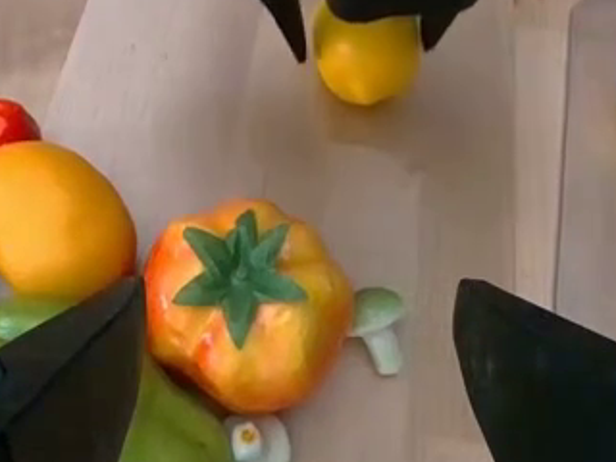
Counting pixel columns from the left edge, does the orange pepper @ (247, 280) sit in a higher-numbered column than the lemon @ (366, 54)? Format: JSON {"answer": "no"}
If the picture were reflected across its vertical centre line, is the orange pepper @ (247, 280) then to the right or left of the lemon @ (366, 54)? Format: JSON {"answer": "right"}
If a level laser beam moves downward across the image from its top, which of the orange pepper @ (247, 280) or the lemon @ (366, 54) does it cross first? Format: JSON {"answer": "the lemon"}
